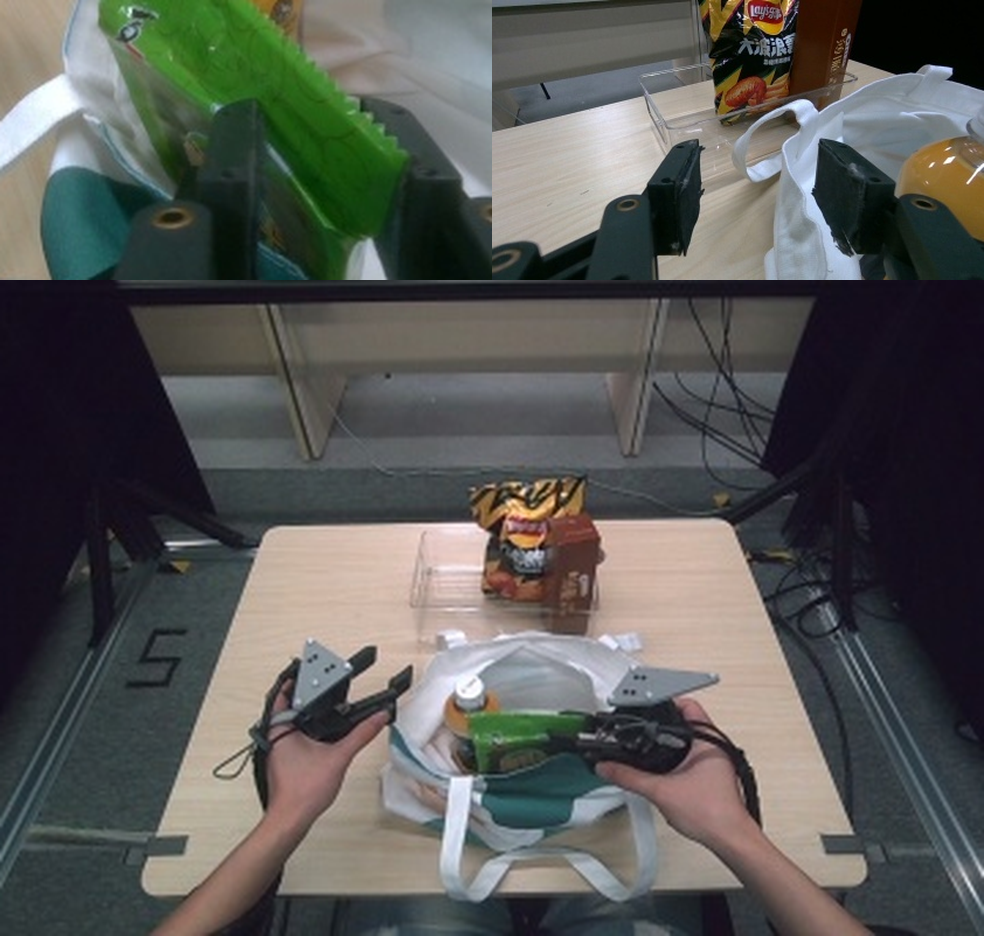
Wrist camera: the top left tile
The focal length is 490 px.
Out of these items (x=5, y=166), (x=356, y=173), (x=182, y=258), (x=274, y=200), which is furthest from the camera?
(x=5, y=166)

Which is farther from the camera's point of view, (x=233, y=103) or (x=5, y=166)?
(x=5, y=166)

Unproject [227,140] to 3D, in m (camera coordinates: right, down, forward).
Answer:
(-0.003, 0.000, 0.086)

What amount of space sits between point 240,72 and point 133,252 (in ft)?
0.16

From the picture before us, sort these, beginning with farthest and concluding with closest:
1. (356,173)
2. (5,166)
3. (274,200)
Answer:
1. (5,166)
2. (274,200)
3. (356,173)

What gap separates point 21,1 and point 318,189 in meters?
0.39

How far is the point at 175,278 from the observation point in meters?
0.06

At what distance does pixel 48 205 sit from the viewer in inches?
6.80

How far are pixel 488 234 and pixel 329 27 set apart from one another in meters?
0.20

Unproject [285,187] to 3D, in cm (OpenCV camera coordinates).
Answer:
(0.8, 0.9, 9.8)

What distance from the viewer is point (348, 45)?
0.829ft

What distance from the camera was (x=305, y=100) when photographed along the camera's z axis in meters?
0.09

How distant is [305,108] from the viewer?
0.09 metres

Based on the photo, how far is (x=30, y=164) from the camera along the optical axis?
29.1 centimetres

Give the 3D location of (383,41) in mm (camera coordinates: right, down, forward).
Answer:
(74, -53, 255)

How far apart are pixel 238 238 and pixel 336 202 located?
0.94 inches

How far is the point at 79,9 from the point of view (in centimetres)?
21.4

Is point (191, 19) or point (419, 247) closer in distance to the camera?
point (419, 247)

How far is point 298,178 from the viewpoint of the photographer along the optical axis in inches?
3.79

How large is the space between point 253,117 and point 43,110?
118 mm

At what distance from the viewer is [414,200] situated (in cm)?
7.6

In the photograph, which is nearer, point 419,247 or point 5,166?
point 419,247
